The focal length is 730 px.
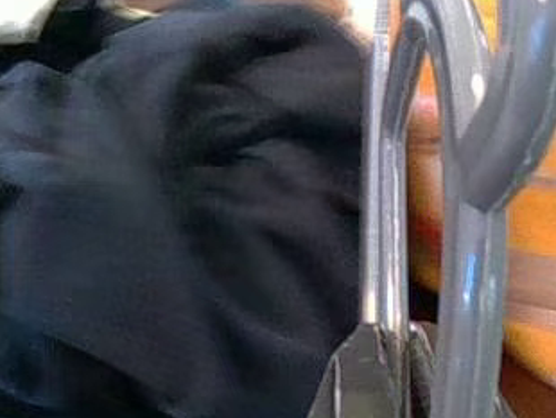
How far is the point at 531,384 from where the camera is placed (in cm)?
33.7

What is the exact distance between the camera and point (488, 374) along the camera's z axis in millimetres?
59

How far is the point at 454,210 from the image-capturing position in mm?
57

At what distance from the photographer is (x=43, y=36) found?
410 millimetres

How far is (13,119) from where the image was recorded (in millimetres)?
268

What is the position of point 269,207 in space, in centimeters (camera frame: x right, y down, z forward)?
(-0.3, 0.0, 31.9)

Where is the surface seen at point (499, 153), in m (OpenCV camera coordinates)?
(0.016, -0.004, 0.052)

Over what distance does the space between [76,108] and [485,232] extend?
25.3cm

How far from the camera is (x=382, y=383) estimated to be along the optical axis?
3.32 inches

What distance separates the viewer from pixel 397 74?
0.104 meters

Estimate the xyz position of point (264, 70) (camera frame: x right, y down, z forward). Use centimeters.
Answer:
(-0.6, -6.6, 35.8)

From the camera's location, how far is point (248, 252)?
0.300 metres

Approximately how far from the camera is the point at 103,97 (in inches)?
11.72
